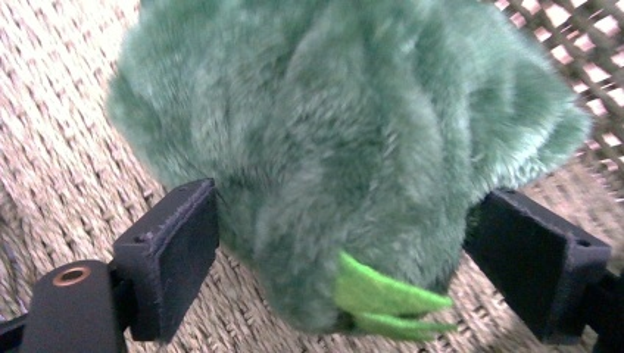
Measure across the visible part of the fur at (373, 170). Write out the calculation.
True span ~ 13.3 cm
Endpoints: (152, 170), (549, 170)
Span in the image = 549 - 152 = 397 px
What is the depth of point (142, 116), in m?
0.121
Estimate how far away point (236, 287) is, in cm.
15.3
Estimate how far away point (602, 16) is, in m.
0.119
